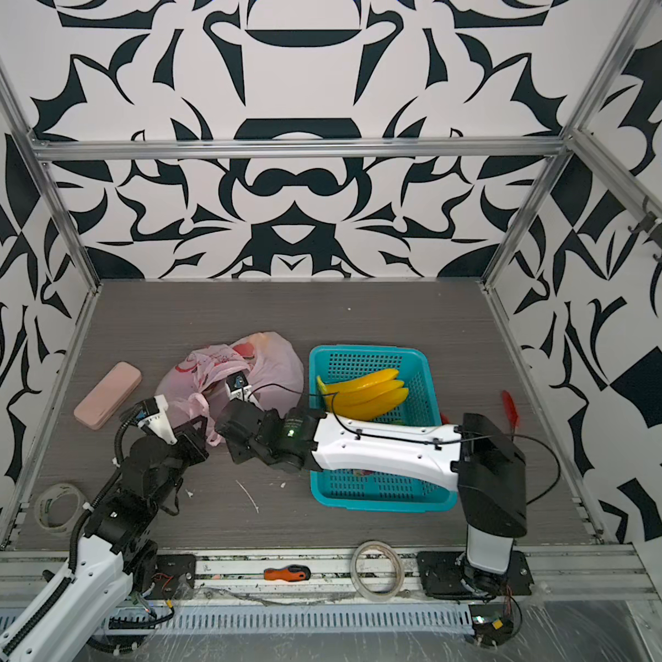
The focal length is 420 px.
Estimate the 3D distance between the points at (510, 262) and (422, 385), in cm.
54.4
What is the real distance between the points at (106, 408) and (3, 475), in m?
0.239
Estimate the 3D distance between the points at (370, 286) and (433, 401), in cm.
49.1
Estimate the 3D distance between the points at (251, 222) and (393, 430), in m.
0.764
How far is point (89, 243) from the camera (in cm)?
118.5
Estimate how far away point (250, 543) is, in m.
0.797
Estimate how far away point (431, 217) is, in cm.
114.4
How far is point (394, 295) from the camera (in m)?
1.229
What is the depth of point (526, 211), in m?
1.089
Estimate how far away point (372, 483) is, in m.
0.863
